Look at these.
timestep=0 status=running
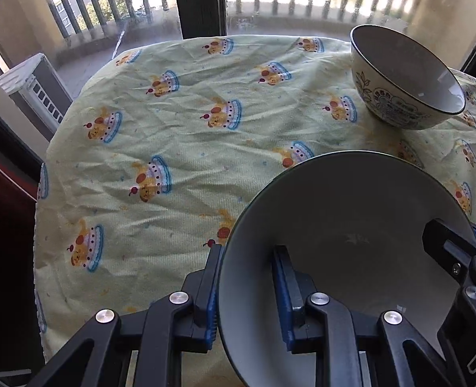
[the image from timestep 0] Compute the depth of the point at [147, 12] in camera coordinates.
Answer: Approximately 143.8 cm
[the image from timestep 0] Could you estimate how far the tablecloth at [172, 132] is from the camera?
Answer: Approximately 20.2 cm
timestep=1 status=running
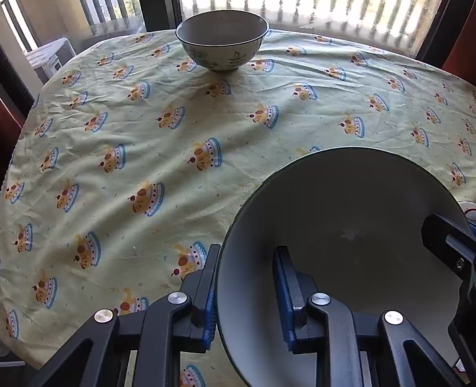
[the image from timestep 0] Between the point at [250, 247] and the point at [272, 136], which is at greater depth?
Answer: The point at [272, 136]
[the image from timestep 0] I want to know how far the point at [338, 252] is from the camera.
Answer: Approximately 11.7 cm
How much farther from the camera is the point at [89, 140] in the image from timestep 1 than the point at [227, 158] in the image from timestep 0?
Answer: 8.2 cm
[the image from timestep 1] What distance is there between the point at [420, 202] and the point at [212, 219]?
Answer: Approximately 17.3 cm
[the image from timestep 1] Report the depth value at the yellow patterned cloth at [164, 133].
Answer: Approximately 27.6 cm
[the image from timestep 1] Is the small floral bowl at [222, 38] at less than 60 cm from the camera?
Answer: Yep
